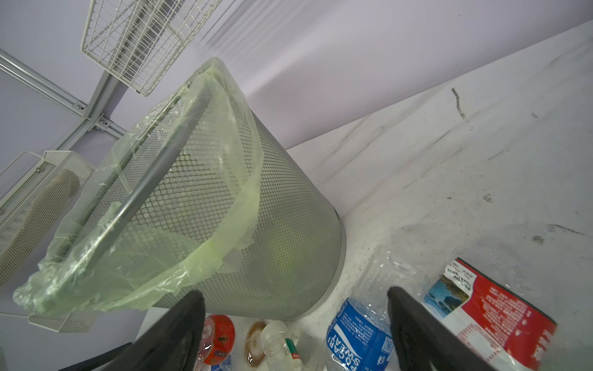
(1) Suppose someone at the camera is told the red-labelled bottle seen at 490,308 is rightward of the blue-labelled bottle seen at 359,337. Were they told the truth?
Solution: Yes.
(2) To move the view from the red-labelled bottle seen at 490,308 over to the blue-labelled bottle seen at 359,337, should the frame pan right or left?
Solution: Left.
